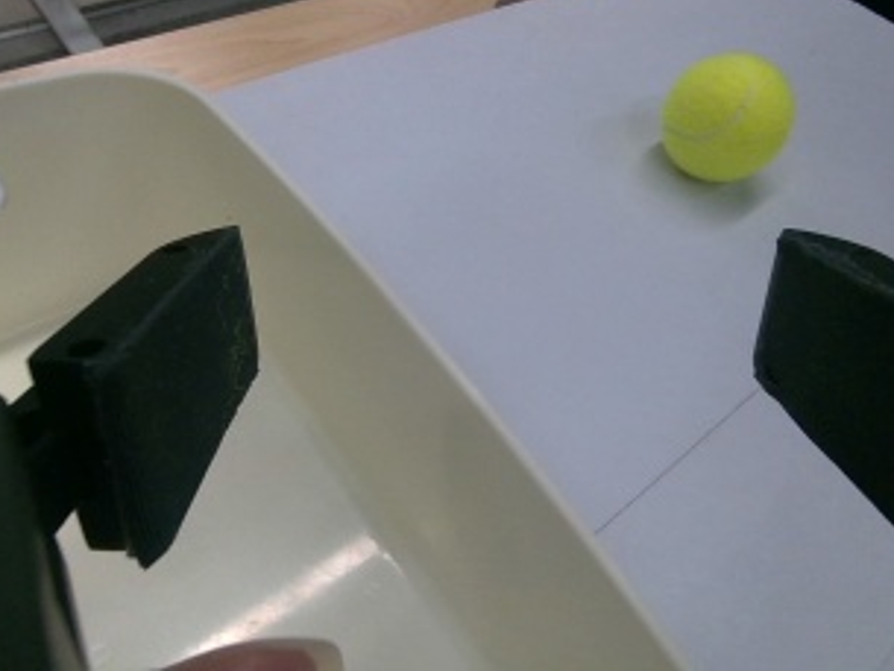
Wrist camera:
Looking at the image, the cream plastic bin at (382, 537) is positioned relative to the tennis ball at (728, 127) in this vertical direction: down.
In this photo, the way the cream plastic bin at (382, 537) must go, left or right, to reach the tennis ball is right.
the depth move for the tennis ball to reach the cream plastic bin at (382, 537), relative to the camera, is closer
